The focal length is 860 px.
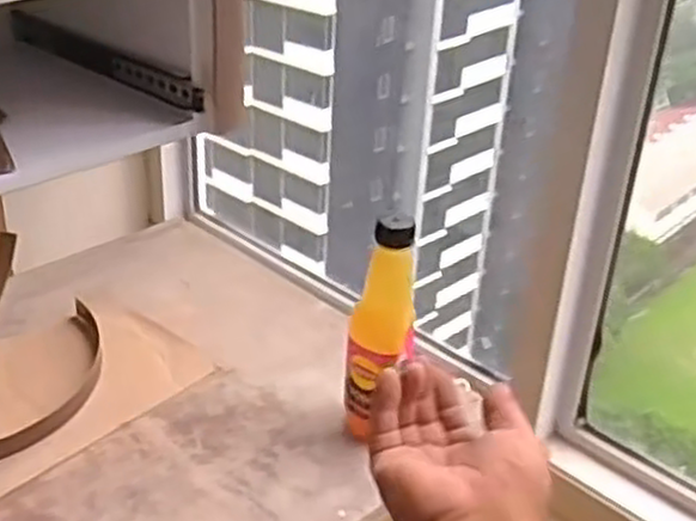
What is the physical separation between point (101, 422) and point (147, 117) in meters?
0.426

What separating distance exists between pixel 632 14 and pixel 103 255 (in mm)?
622

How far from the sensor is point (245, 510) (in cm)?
66.4

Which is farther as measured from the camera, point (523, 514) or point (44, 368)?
point (44, 368)

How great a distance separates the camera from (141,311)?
0.907 m

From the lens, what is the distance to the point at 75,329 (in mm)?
839

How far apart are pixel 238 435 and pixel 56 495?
15.9 cm

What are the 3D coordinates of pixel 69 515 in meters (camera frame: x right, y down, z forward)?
(-0.213, 0.197, 0.643)

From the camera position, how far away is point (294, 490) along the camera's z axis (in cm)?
68.5

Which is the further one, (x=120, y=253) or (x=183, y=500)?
(x=120, y=253)

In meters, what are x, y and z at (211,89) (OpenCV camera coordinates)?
(-0.163, -0.203, 1.004)

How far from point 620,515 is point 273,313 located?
496 mm

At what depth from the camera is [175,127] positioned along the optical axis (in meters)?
1.018

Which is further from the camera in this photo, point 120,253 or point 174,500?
point 120,253

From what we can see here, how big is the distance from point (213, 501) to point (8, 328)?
324 mm

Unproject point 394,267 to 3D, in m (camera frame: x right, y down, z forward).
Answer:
(0.032, 0.005, 0.679)

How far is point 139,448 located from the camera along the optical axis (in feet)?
2.341

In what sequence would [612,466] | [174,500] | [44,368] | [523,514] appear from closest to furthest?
[523,514]
[174,500]
[44,368]
[612,466]

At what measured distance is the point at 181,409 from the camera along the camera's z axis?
2.489 feet

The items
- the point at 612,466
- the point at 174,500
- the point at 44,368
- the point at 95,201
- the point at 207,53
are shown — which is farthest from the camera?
the point at 95,201

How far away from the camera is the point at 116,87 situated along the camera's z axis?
1.075 m

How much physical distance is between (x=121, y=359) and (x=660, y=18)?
0.621 meters

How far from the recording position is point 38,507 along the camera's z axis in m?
0.648
